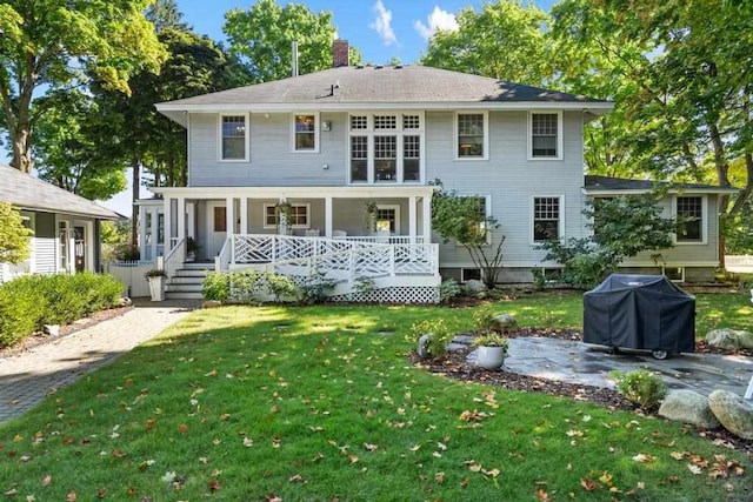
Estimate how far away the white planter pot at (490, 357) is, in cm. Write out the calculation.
Endpoints: (475, 357), (505, 357)
Real size ~ 37.4 cm
Size in the image = 505 - 475 = 30 px
Focal length ~ 470 px
Depth = focal length * real size / size in the image = 470 * 37.4 / 30 = 585.9 cm
